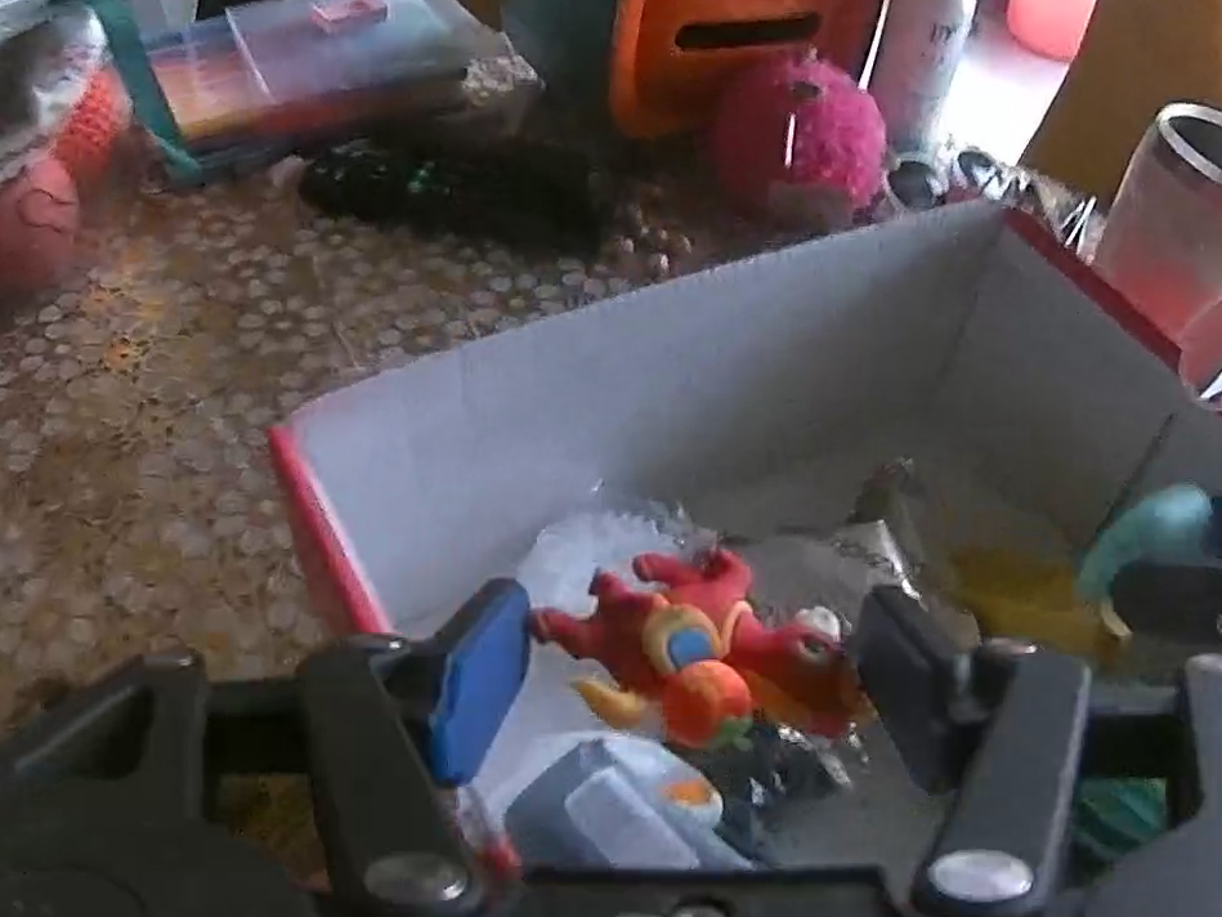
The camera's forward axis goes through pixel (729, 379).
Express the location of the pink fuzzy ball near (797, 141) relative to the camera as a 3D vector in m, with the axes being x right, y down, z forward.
(0.049, -0.123, 0.490)
